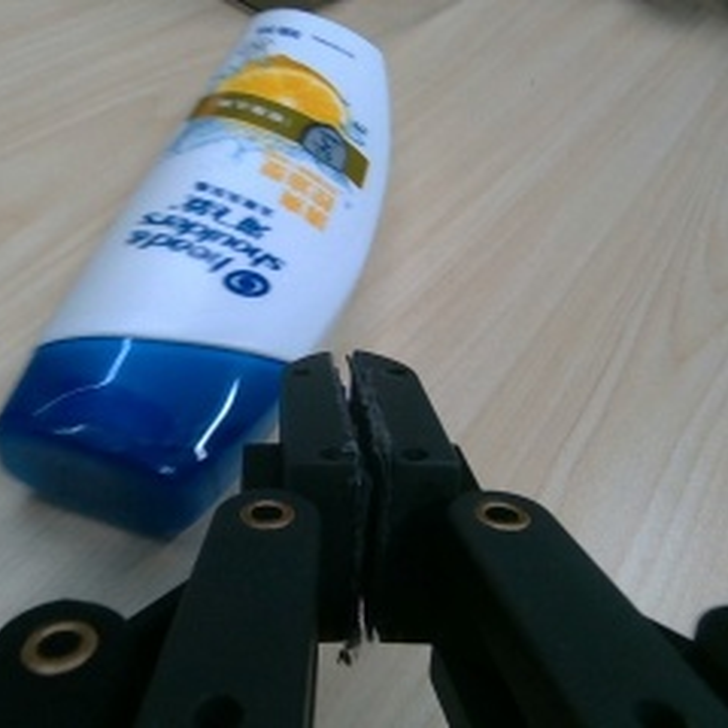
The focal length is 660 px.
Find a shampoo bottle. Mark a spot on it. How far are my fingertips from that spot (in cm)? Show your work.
Where the fingertips would meet: at (341, 408), depth ≈ 11.4 cm
Shampoo bottle: at (229, 241), depth ≈ 14.7 cm
Ahead = object depth - fingertip depth = 14.7 - 11.4 = 3.3 cm
Right of the fingertips ≈ -2.2 cm
Down from the fingertips ≈ -3.5 cm
Straight-line distance = sqrt(ahead^2 + right^2 + down^2) = sqrt(3.3^2 + (-2.2)^2 + (-3.5)^2) = 5.3 cm
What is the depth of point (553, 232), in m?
0.221
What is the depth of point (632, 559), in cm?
15.6
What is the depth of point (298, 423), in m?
0.086
